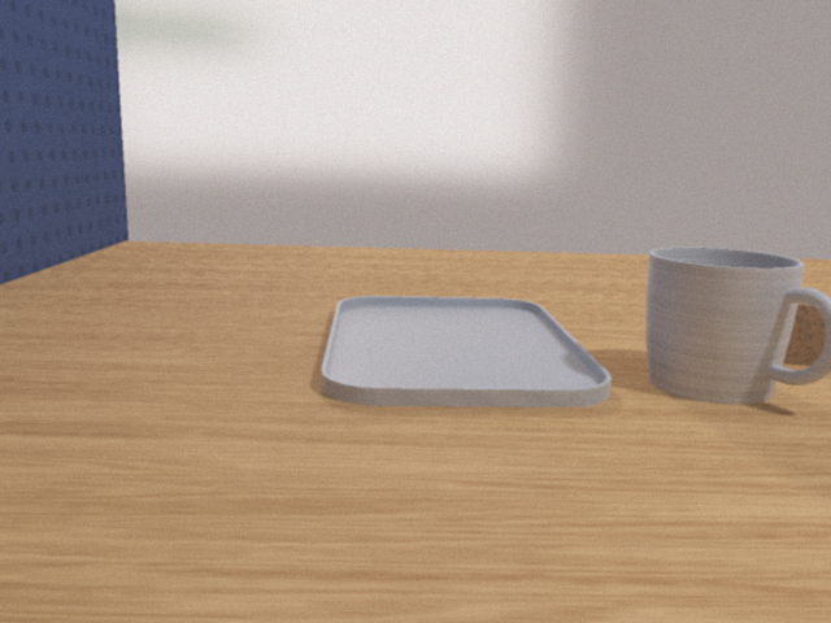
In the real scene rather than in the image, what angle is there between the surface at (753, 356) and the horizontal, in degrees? 83 degrees
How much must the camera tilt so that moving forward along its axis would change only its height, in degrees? 77 degrees
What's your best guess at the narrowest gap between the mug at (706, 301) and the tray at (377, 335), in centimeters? 3.3 cm
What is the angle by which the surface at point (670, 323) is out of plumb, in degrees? 5 degrees
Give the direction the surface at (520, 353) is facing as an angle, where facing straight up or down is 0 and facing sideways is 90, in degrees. 0 degrees
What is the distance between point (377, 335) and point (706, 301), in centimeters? 26.7 cm
